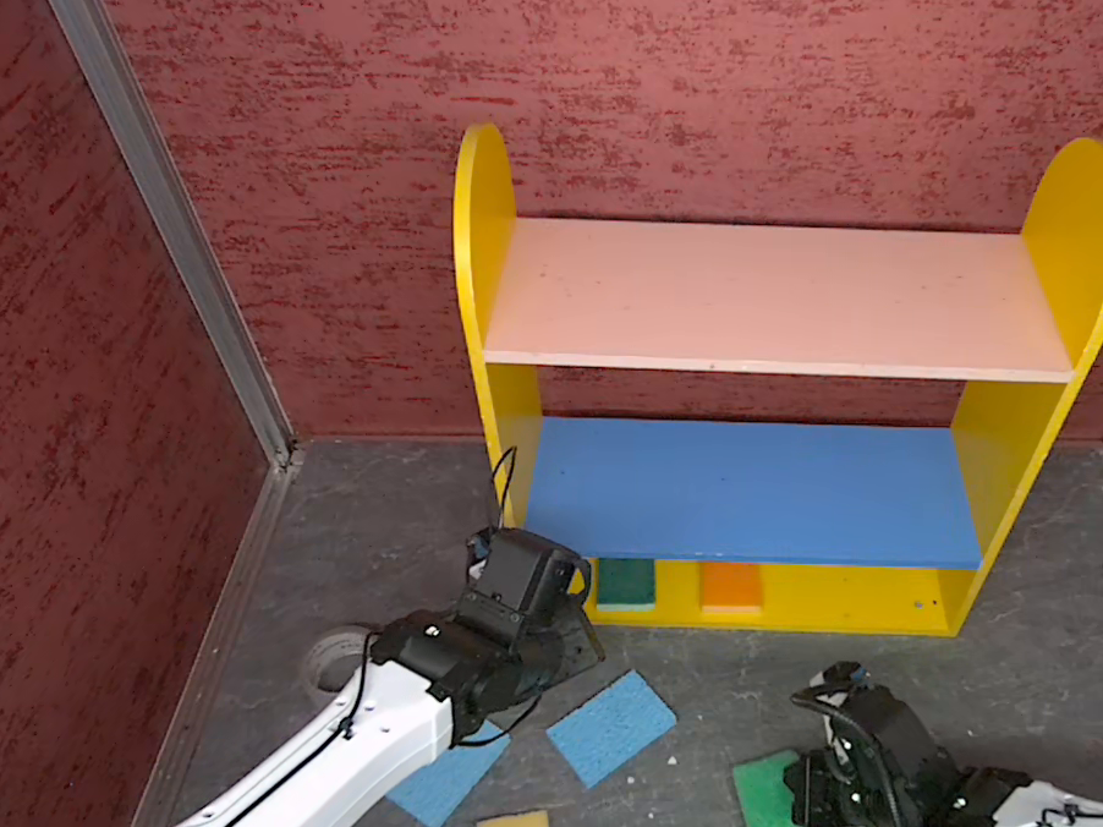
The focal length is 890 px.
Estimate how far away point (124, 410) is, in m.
0.93
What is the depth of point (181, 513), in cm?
102.6
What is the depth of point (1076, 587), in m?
1.10
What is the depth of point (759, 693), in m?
0.99
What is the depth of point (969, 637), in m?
1.03
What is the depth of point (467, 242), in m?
0.68
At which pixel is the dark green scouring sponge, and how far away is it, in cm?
(626, 585), 105.6 cm
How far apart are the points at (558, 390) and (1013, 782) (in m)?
0.78
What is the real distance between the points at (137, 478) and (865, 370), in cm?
76.5
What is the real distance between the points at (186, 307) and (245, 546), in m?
0.31
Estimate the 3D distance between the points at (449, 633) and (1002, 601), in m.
0.74
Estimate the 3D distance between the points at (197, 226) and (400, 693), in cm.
74.8
